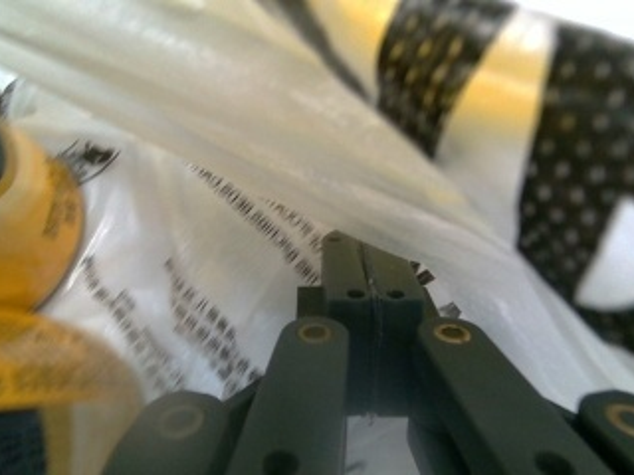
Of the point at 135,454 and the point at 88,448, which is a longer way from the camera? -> point at 88,448
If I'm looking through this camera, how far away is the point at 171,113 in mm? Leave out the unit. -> 124
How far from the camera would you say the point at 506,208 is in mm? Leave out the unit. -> 95
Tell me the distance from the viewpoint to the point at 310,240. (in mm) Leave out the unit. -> 95
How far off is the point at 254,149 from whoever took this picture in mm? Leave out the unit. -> 114
